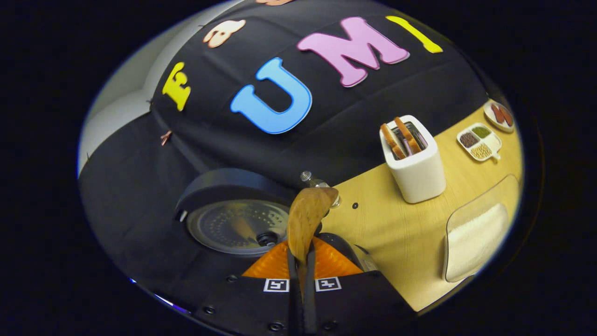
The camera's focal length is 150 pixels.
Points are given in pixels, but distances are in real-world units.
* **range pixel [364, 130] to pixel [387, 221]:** 39 centimetres.
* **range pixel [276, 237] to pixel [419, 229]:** 33 centimetres.
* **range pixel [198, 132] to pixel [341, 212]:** 74 centimetres.
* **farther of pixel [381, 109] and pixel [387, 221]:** Pixel [381, 109].
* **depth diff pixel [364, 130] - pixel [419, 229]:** 29 centimetres.
